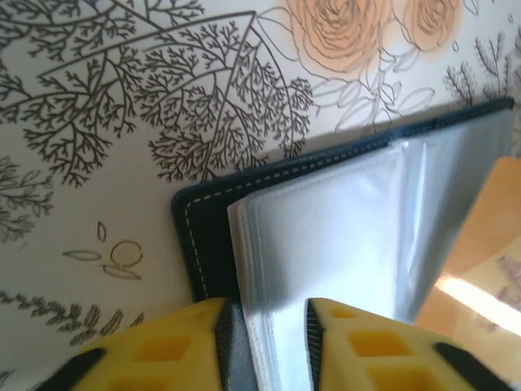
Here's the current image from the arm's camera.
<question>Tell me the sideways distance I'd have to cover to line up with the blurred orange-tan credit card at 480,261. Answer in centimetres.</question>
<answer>Right by 8.2 centimetres.</answer>
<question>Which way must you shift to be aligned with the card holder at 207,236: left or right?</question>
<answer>Left.</answer>
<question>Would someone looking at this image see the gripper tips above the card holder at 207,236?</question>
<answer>No.</answer>
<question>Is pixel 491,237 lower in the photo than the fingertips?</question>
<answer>No.</answer>
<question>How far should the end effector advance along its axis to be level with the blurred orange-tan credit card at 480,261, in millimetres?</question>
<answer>29 millimetres.</answer>
